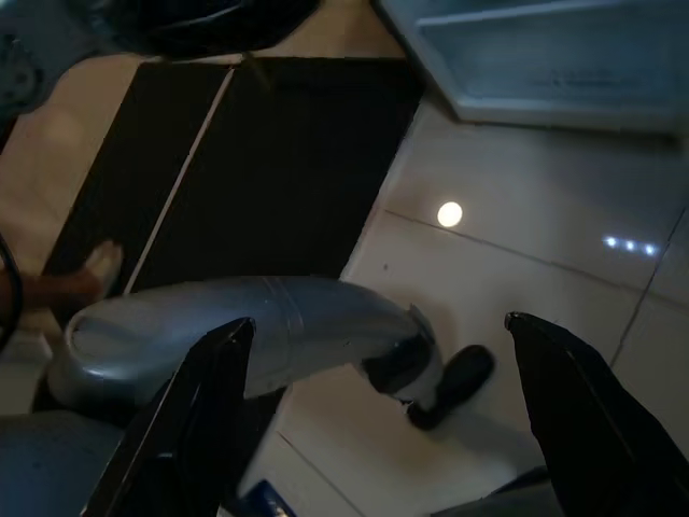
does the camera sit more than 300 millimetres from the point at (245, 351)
No.
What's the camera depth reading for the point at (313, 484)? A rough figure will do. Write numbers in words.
Eight hundred two millimetres.
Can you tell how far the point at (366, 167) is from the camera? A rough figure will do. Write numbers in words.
Nine hundred sixty-seven millimetres.
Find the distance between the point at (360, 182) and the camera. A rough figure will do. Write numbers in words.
Nine hundred sixty-seven millimetres.
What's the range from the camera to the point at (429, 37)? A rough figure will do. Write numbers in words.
Seven hundred forty-two millimetres.
